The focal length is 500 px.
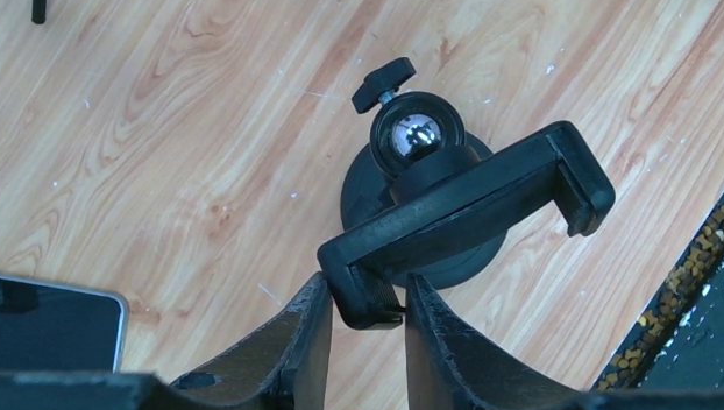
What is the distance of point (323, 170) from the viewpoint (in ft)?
1.162

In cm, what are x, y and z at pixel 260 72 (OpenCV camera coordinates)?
(-7.3, -9.4, 36.6)

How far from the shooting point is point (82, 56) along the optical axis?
0.386 meters

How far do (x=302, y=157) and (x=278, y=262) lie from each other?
0.075 metres

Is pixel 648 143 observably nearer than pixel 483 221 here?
No

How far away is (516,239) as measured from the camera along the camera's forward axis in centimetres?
33.3

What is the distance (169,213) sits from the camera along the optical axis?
1.202ft

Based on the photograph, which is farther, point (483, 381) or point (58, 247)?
point (58, 247)

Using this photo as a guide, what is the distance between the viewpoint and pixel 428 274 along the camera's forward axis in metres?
0.331

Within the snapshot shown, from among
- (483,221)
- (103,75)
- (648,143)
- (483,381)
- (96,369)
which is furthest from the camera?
(103,75)

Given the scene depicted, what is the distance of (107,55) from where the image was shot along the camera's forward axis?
1.256 ft

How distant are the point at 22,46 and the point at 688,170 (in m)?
0.489

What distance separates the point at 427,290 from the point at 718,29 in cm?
32.8

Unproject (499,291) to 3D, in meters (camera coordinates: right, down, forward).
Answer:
(0.092, 0.058, 0.332)

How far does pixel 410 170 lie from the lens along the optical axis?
0.439 ft

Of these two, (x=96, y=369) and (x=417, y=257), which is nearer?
(x=417, y=257)

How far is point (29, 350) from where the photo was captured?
1.195 feet

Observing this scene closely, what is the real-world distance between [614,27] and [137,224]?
0.360m

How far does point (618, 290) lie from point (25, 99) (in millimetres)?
451

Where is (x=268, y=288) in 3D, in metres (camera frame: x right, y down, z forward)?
(-0.065, 0.058, 0.352)

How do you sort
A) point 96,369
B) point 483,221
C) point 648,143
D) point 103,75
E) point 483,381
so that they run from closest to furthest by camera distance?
point 483,381, point 483,221, point 648,143, point 96,369, point 103,75

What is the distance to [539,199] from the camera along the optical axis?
0.420 feet

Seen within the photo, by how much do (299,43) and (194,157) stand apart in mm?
111
